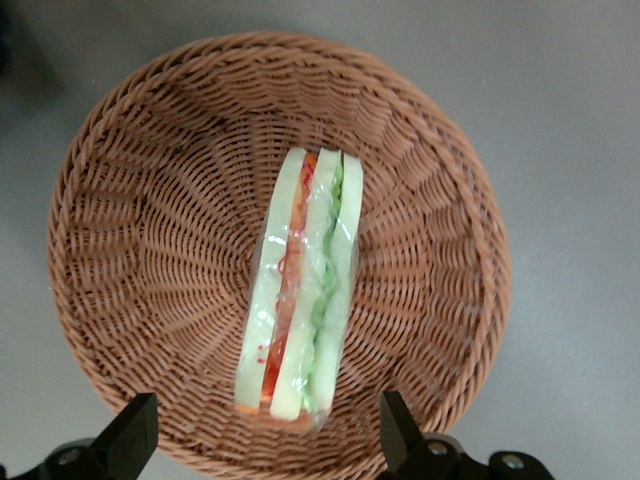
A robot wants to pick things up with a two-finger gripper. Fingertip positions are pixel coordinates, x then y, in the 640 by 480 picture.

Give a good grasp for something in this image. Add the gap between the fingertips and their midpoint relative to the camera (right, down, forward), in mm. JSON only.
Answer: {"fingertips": [[235, 317], [361, 331]], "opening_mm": 63, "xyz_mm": [-12, 39, 190]}

